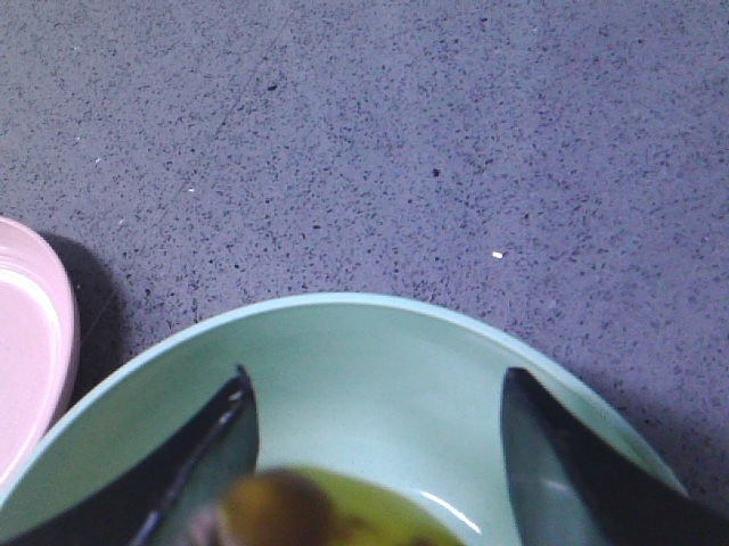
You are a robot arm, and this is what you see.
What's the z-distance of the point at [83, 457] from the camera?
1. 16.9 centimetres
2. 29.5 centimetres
1. 16.9 centimetres

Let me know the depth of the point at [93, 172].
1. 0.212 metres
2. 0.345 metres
2. 0.345 metres

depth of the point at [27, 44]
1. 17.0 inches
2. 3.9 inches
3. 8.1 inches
1. 17.0 inches

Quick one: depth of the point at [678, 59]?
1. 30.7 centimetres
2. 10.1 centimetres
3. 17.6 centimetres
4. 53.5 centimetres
1. 30.7 centimetres

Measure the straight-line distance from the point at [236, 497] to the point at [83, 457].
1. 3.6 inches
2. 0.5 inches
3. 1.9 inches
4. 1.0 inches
1. 3.6 inches

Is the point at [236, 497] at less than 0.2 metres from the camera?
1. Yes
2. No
1. Yes

